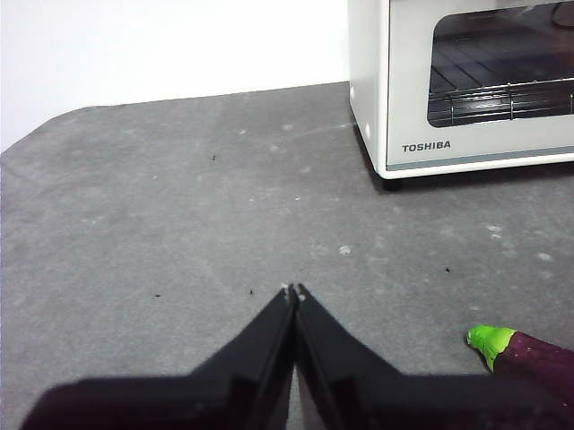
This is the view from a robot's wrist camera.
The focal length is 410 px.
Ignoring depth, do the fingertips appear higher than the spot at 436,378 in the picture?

Yes.

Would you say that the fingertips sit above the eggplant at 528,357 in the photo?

Yes.

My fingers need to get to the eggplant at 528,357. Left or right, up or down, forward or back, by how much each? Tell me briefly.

11.9 cm right, 7.0 cm down and 6.5 cm forward to get there.

